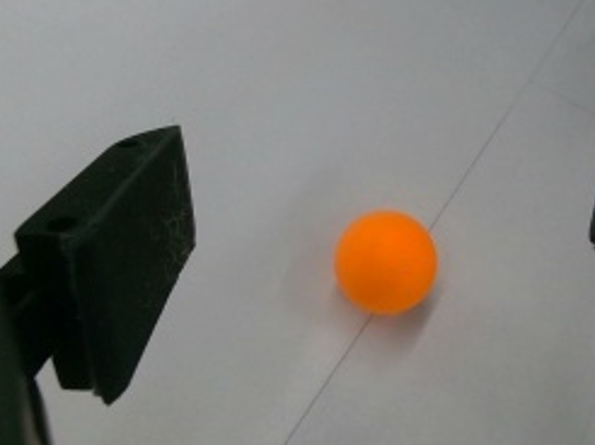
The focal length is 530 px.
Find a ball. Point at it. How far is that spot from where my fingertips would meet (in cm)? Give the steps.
Where the fingertips would meet: at (383, 180), depth ≈ 10.8 cm
Ball: at (388, 264), depth ≈ 19.1 cm
Forward = object depth - fingertip depth = 19.1 - 10.8 = 8.3 cm
Right of the fingertips ≈ 0.5 cm
Down from the fingertips ≈ 2.7 cm
Straight-line distance = √(forward² + right² + down²) = √(8.3² + 0.5² + 2.7²) = 8.7 cm
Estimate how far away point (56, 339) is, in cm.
7.4
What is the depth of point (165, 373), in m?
0.196
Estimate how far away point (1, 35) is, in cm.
27.8
